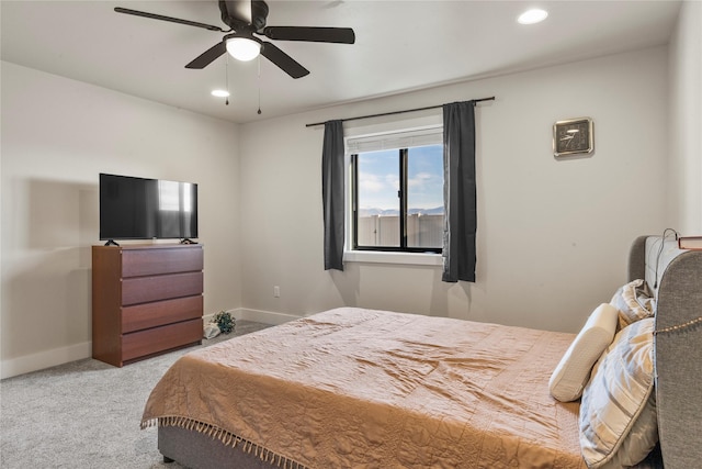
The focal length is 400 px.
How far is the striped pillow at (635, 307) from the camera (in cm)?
176.5
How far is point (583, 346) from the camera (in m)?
1.448
